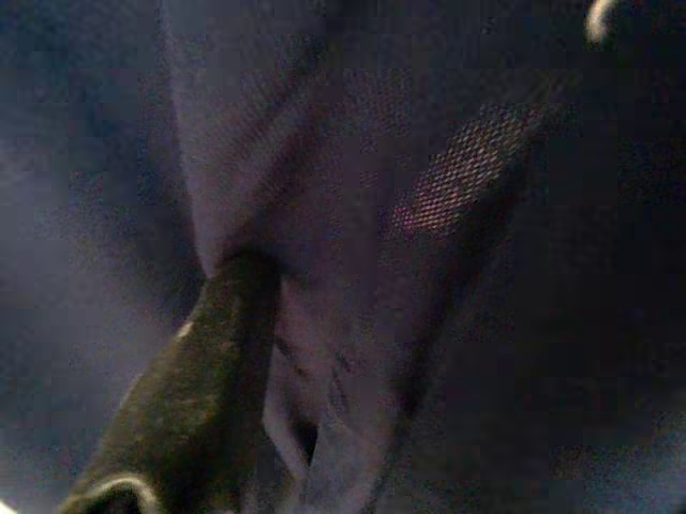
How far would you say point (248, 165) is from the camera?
0.07m

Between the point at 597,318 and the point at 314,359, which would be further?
the point at 314,359

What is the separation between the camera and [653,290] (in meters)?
0.07

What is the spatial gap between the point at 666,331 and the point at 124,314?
0.11 metres

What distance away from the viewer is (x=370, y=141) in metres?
0.07

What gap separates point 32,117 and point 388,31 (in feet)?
0.21

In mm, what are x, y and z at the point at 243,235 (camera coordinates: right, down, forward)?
(-21, -5, 85)

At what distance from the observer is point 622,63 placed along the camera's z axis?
0.247ft

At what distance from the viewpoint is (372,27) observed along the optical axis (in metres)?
0.06

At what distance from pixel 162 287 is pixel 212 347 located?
4.4cm

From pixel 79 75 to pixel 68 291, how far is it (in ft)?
0.17

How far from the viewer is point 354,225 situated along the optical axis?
0.08 m

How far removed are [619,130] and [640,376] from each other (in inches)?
1.68

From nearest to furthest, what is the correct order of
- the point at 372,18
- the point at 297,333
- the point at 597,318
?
the point at 372,18 → the point at 597,318 → the point at 297,333

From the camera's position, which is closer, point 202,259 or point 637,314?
point 637,314

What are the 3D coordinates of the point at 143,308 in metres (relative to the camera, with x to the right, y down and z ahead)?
(-0.049, 0.012, 0.102)

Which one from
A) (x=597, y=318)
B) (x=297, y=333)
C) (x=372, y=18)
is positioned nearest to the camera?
(x=372, y=18)

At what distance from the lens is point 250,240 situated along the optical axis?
86 mm

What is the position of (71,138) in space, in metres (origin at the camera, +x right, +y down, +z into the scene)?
(-0.052, -0.022, 0.079)

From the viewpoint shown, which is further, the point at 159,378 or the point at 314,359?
the point at 314,359

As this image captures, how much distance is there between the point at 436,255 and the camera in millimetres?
73

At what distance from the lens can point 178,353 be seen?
0.06m
